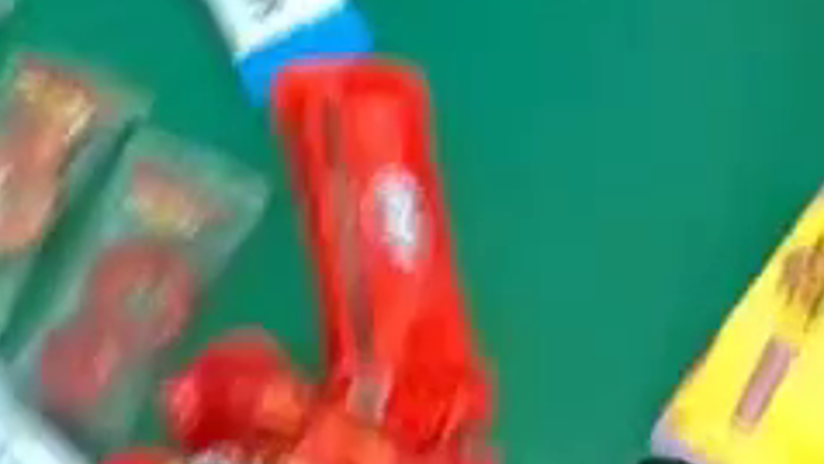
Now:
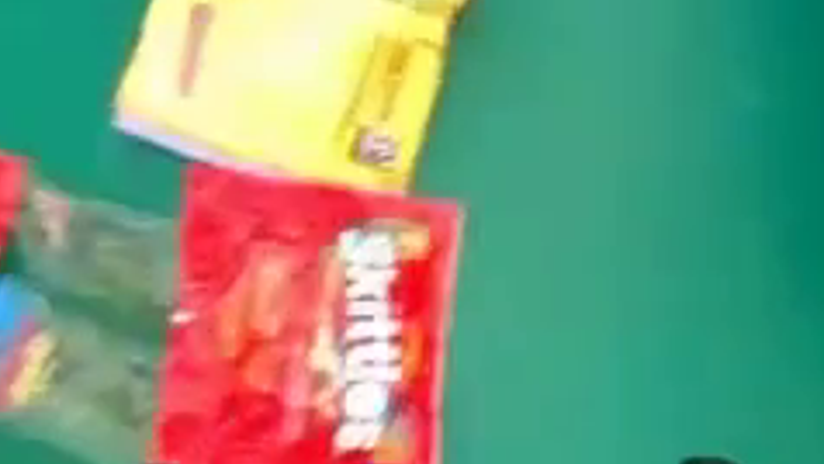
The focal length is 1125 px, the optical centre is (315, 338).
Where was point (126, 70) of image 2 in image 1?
[680, 389]
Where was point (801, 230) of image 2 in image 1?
out of view
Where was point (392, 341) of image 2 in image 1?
out of view
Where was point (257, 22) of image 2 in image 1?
out of view
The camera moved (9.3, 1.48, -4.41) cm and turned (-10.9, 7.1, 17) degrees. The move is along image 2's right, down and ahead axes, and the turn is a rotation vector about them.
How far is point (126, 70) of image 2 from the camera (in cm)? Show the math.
Same point in image 1: (680, 389)
Lens distortion: small
Corrected for the turn = (680, 389) rotated by (10.9, -7.1, -17) degrees = (505, 91)
Disparity in x = 505 - 126 = 379 px
Pixels from centre = 505 - 315 = 190 px
Depth = (focal length * move right - pixels from centre * move ahead) / disparity = (1125 * 9.3 - 190 * (-4.41)) / 379 = (10462.5 - (-837.9)) / 379 = 11300.4 / 379 = 29.8 cm
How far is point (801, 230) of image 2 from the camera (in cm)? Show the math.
Same point in image 1: out of view, so can't triangulate
Depth ~ 30.4 cm
